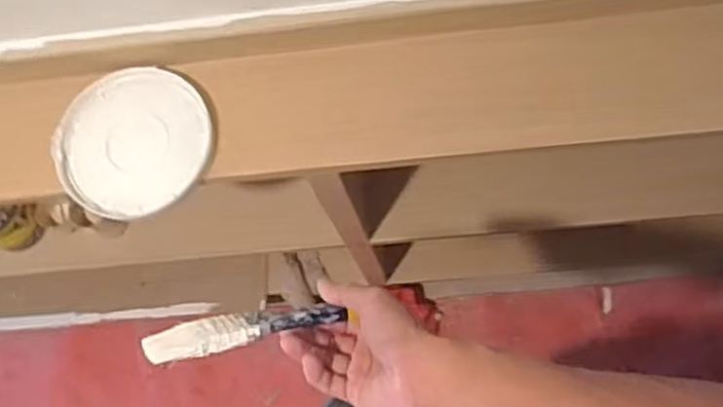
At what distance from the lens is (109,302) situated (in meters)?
1.498

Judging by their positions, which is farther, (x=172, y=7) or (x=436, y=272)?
(x=436, y=272)

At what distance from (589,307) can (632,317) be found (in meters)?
0.097

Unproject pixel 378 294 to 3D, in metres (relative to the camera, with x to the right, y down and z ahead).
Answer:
(0.013, 0.070, 0.555)

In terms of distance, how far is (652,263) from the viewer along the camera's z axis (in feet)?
5.067

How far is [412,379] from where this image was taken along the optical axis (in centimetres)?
50.7

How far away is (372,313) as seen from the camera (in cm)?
54.2

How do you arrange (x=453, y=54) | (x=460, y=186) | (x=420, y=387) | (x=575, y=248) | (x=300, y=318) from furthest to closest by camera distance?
(x=575, y=248)
(x=453, y=54)
(x=460, y=186)
(x=300, y=318)
(x=420, y=387)

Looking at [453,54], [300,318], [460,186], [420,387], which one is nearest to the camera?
[420,387]

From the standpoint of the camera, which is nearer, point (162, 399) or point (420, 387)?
point (420, 387)

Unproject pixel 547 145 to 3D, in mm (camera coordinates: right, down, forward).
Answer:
(409, -128, 1589)

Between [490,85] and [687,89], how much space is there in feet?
1.356

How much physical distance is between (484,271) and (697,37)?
642 mm

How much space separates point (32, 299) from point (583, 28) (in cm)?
130.8

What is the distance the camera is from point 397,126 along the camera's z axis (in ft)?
4.675

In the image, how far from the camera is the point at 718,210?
5.071 feet

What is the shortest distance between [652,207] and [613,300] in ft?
0.745

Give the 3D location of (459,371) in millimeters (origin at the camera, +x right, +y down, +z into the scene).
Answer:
(67, 115, 494)

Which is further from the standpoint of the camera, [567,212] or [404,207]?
[567,212]

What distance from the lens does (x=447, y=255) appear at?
1537mm

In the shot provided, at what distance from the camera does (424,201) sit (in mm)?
1104

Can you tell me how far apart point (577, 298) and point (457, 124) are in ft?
1.488

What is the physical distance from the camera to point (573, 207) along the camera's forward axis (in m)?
1.626
